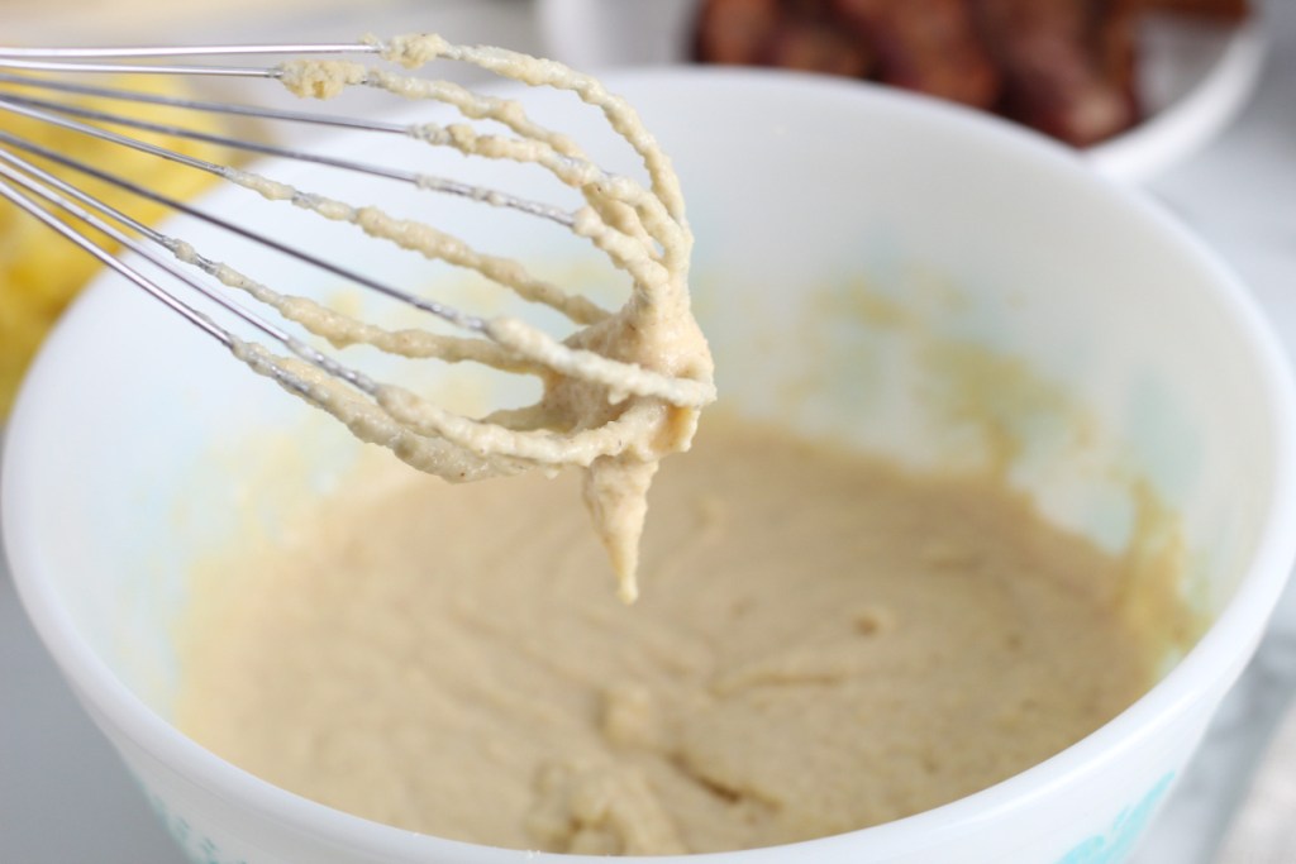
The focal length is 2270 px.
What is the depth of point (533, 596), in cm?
37.9
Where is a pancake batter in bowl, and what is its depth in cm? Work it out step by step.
Location: (684, 683)
Endpoints: (185, 676), (1149, 636)
Size in the image = √((1149 - 185)² + (676 - 636)²) = 965 px
Real size ≈ 15.5 cm
Distance from the camera = focal length × real size / size in the image = 2270 × 15.5 / 965 = 36.5 cm
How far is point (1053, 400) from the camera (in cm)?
38.2
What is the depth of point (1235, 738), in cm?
35.8
